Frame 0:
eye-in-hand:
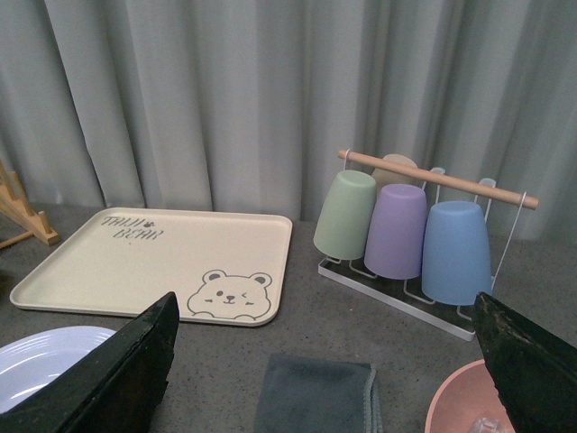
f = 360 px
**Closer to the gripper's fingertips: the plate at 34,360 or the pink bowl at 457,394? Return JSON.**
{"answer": "pink bowl"}

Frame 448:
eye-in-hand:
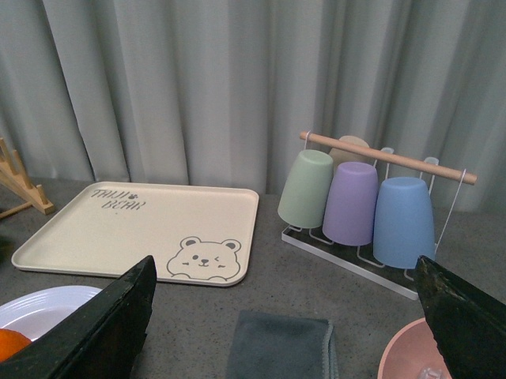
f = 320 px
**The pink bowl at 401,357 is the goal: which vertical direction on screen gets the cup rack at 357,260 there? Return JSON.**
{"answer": "down"}

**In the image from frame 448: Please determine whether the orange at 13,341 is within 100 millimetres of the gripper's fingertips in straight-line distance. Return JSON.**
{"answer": false}

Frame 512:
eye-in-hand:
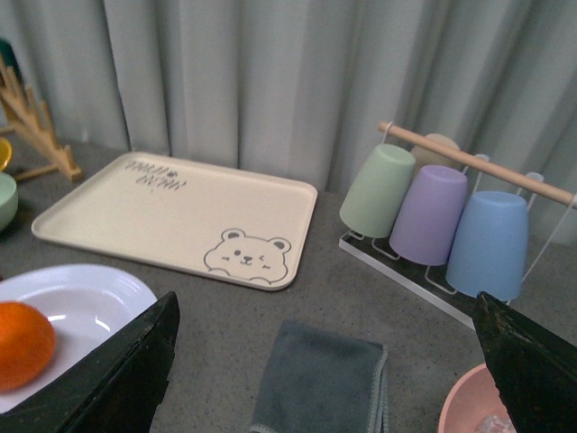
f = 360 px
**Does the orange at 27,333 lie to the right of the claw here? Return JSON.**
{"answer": false}

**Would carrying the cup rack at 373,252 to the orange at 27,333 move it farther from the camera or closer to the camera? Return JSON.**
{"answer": "closer"}

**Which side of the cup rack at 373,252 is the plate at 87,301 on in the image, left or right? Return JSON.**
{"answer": "left"}

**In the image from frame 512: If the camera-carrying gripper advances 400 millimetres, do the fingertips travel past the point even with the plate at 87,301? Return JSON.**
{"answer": true}

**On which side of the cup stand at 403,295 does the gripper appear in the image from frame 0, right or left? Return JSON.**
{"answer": "left"}

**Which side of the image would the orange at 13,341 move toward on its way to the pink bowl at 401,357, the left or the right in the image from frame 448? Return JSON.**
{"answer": "right"}

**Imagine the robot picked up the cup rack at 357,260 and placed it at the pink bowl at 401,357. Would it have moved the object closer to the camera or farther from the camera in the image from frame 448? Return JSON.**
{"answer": "closer"}

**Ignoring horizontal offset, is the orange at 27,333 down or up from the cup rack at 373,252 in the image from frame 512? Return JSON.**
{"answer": "down"}

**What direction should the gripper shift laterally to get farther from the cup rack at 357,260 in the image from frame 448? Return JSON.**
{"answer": "left"}

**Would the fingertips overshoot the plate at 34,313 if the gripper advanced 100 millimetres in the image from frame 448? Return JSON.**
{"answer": false}

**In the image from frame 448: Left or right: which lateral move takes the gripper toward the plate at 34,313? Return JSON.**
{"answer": "left"}

